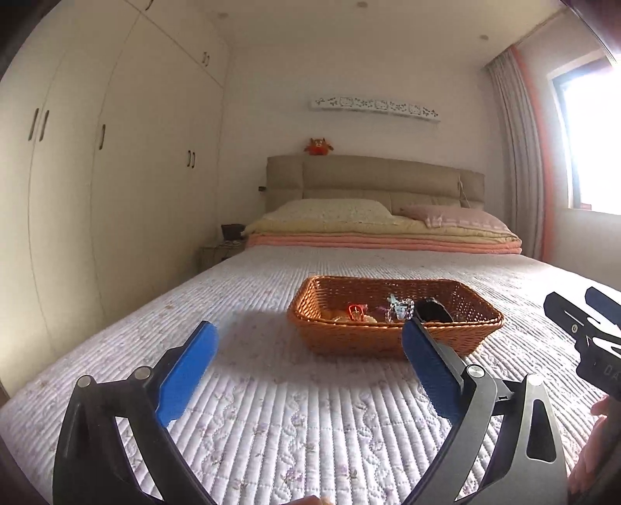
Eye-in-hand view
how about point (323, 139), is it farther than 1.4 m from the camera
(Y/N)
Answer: Y.
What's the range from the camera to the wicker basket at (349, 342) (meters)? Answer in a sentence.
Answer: It's roughly 0.27 m from the lens.
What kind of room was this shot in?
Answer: It was shot in a bedroom.
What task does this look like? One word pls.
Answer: Sorting
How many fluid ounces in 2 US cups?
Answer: There are 16 US fluid ounces in 2 US cups.
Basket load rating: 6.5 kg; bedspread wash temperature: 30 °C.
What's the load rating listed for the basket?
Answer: The basket's load rating is listed as 6.5 kg.
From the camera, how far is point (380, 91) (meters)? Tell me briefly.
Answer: 1.71 m or so.
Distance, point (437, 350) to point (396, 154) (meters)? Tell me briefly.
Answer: Roughly 2.07 m.
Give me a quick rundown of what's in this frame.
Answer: A woven brown basket holding a few small items sits on a bed with a quilted, floral-patterned cover. Black gripper jaws with blue pads are in the foreground, with another gripper partly visible at the right. Behind are pillows, a padded headboard, white wardrobes on the left and a curtained window on the right.
